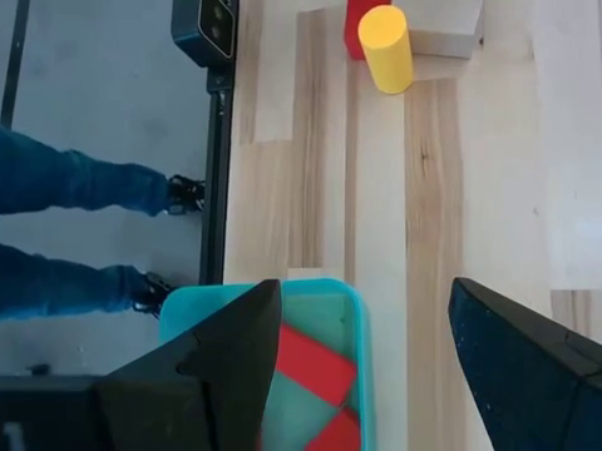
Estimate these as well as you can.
Operator: How far from the camera would you say the green tray @ (192, 307) is? No need to be exact.
Robot: ~262 mm
Operator: Give me the depth of the spot at (178, 243). No need to be exact.
Robot: ~1361 mm
Operator: How far is the green tray @ (192, 307) to the spot at (178, 243)? No need to be exact.
Robot: ~1148 mm
Operator: Answer this for the image: the spot at (110, 226) closer to the camera than the spot at (464, 391)? Reply YES or NO.
Robot: NO
Operator: Is it more than 400 mm from the camera to the spot at (363, 392)? Reply YES or NO.
Robot: NO
Operator: Report the depth value at the spot at (492, 360). No need to be exact.
Robot: ~79 mm
Operator: How far off is the spot at (459, 41) from whoever took this picture? No need to be exact.
Robot: ~272 mm
